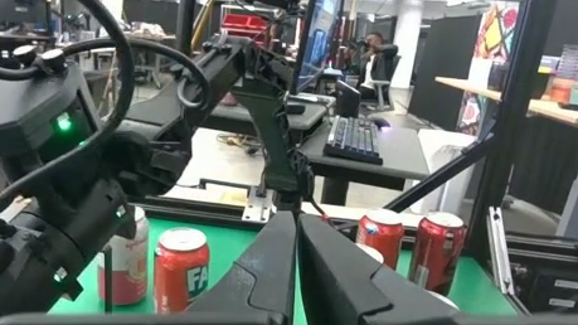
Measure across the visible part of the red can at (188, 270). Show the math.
Actual span ≈ 6.2 cm
Edge pixels: (154, 270), (208, 270)
Apparent span = 208 - 154 = 54 px
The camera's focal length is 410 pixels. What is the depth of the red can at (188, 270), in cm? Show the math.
Distance from the camera = focal length × actual span / apparent span = 410 × 6.2 / 54 = 47.1 cm
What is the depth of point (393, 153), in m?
1.178
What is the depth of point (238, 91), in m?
0.539
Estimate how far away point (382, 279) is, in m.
0.068
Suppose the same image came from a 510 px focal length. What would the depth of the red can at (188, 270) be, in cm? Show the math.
Distance from the camera = focal length × actual span / apparent span = 510 × 6.2 / 54 = 58.6 cm
